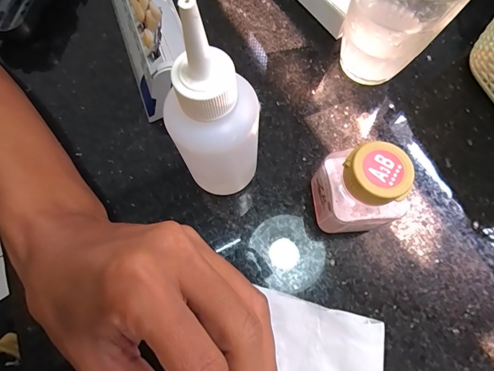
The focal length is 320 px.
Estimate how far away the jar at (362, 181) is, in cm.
18.5
